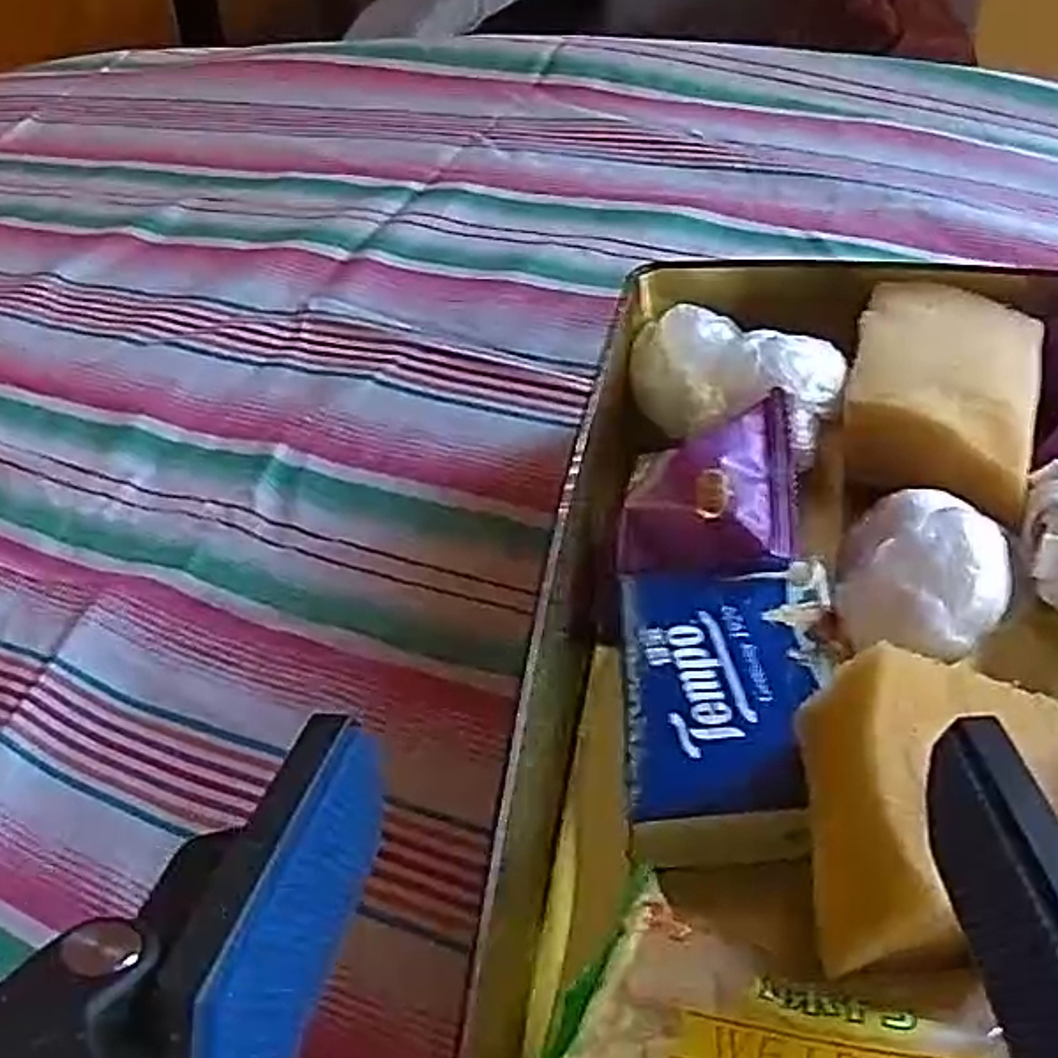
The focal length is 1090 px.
Please work out how wide the purple snack packet at column 709, row 504 is. (in millimetres)
43
